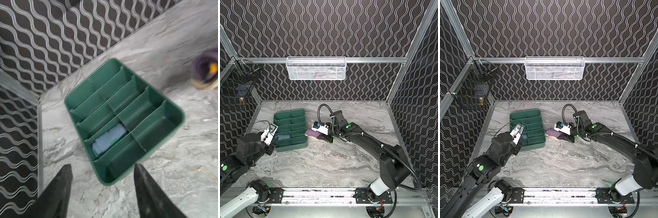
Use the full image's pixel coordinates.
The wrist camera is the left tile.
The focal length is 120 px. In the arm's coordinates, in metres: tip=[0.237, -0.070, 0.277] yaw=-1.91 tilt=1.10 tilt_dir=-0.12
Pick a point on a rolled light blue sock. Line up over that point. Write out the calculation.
Rolled light blue sock: at (108, 138)
Going straight down, the gripper lands at: (145, 184)
Gap right in the image ≈ -0.068 m
Gap up in the image ≈ 0.097 m
Image right, in the arm's axes = (cos(yaw), sin(yaw)) = (cos(-1.91), sin(-1.91)) = (-0.333, -0.943)
Image up, in the arm's axes = (-sin(yaw), cos(yaw)) = (0.943, -0.333)
Move = gap right × image right + gap up × image up = -0.068 × (-0.333, -0.943) + 0.097 × (0.943, -0.333) = (0.114, 0.032) m
Target = tip + move = (0.237, -0.070) + (0.114, 0.032) = (0.351, -0.038) m
Length of the move = √(0.114² + 0.032²) = 0.118 m
Lined up to begin with (within 0.02 m)? 0.118 ≥ 0.02, so no
